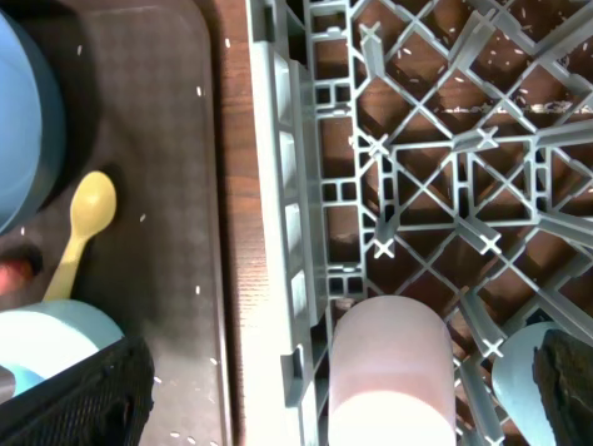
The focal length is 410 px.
- To drag the light blue cup near (3, 114) away from the pale yellow spoon near (94, 203), should I pull it rightward in the picture?
= no
- If this image were projected onto a thin screen and watched from in front of the screen, would the pale yellow spoon near (94, 203) appear to the left or right of the light blue cup near (3, 114)?
= right
